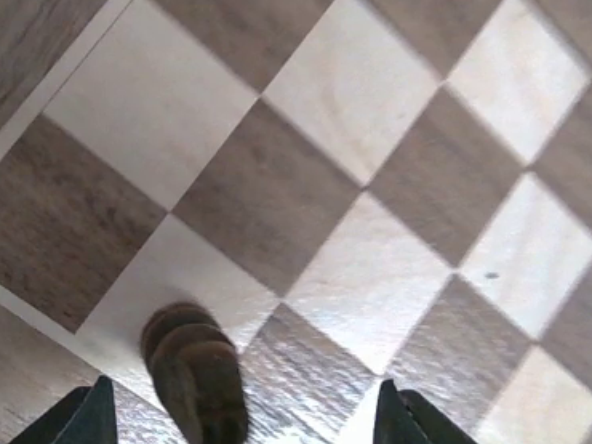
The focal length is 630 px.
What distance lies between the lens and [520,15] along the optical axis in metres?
0.146

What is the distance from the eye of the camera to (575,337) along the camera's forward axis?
163 millimetres

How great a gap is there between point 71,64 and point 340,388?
0.088 meters

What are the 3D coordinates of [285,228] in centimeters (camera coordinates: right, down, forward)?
(-0.2, 0.1, 13.1)

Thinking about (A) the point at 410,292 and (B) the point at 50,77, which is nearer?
(B) the point at 50,77

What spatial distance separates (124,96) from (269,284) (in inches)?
1.89

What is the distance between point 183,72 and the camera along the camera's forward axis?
0.120 metres

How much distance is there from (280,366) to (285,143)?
0.047 m

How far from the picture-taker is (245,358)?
0.433 feet

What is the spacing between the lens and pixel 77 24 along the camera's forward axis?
0.112m

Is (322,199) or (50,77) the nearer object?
(50,77)

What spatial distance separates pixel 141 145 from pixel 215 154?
15 millimetres

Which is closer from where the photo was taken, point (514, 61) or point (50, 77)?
point (50, 77)

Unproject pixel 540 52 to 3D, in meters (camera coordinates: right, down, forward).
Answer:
(0.056, -0.039, 0.149)

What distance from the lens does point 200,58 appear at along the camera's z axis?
0.121 metres

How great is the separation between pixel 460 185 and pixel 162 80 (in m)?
0.071

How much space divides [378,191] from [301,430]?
2.15 inches

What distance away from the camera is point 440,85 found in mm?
140

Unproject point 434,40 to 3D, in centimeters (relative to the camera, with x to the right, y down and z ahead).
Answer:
(3.0, -3.9, 13.8)

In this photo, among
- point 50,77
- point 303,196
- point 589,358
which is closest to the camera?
point 50,77

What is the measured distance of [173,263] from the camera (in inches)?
4.88

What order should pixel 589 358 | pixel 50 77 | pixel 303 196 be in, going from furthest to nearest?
pixel 589 358 > pixel 303 196 > pixel 50 77

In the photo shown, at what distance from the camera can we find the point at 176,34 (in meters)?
0.118
